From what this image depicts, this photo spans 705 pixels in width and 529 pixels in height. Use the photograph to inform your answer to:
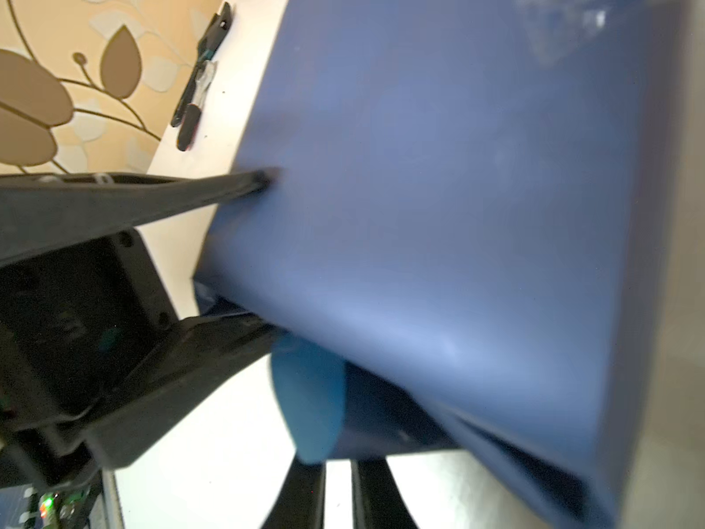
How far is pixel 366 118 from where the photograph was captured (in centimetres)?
8.1

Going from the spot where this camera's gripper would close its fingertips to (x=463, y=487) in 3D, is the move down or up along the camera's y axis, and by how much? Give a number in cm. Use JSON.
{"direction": "down", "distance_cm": 2.8}

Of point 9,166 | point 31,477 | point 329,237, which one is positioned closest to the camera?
point 329,237

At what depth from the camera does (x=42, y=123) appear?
45.0 cm

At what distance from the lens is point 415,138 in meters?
0.07

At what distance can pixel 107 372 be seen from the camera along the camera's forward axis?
0.11m

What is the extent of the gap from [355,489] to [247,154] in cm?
11.3

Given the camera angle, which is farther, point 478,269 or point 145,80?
point 145,80

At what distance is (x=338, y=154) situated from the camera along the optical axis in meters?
0.08

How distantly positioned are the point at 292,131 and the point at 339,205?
0.04 m

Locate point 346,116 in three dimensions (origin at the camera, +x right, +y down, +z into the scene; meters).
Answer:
(-0.002, -0.041, 0.087)

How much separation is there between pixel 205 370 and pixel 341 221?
7.2 cm

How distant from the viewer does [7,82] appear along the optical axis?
41.3 cm

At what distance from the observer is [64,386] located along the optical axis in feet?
0.30

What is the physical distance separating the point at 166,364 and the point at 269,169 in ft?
0.27

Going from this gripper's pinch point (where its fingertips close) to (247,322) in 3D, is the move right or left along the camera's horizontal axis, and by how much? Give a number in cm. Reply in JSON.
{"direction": "left", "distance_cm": 3.7}

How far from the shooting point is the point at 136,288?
12.8 centimetres

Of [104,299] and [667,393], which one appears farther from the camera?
[104,299]

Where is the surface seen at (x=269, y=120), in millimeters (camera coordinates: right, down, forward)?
(-34, -54, 116)

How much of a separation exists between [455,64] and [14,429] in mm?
160

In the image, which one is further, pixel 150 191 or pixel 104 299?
pixel 104 299

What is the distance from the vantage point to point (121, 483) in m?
0.26

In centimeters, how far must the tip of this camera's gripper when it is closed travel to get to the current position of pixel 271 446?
10.0

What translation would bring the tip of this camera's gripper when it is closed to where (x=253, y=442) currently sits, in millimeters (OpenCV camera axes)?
(-55, 54, 84)

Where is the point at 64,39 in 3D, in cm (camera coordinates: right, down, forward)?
(-46.2, -33.8, 44.1)

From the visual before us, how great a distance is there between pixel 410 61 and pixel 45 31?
66.8cm

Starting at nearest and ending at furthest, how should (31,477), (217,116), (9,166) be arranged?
(31,477)
(217,116)
(9,166)
